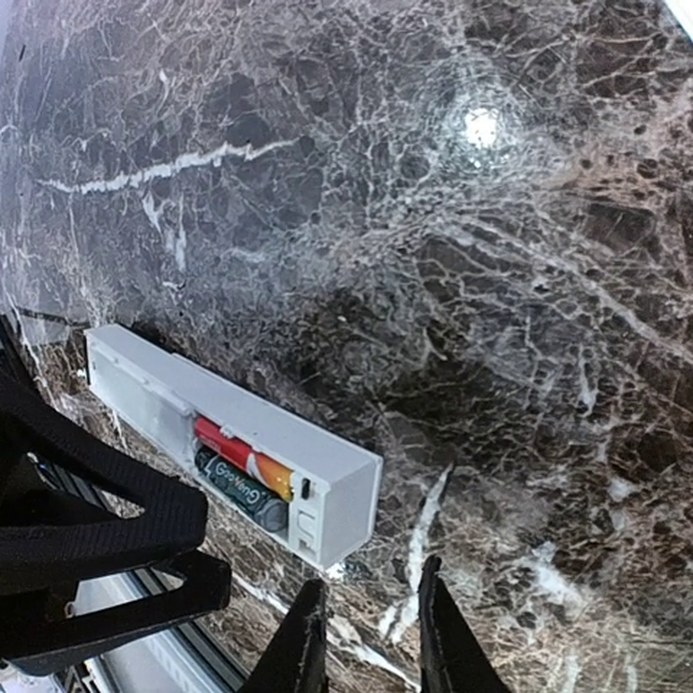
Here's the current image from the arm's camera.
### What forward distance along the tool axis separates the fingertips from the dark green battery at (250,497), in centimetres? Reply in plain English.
Along the tool axis, the dark green battery at (250,497) sits beyond the tool tip by 3 centimetres.

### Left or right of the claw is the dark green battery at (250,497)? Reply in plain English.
For alignment with the dark green battery at (250,497), the direction of travel is left.

